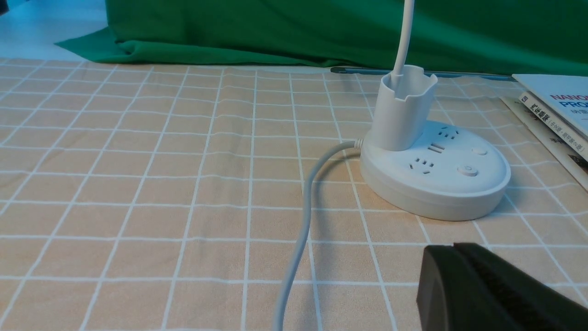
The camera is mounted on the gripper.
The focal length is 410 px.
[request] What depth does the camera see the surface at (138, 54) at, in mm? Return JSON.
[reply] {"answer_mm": 547}
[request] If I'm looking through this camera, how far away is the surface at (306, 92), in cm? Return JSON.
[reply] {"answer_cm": 53.4}
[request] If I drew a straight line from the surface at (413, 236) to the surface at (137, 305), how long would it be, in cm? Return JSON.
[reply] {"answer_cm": 21.1}
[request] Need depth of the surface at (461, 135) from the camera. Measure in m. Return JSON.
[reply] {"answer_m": 0.413}
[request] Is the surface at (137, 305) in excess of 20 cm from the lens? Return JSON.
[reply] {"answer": true}
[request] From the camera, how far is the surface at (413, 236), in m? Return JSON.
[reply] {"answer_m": 0.338}
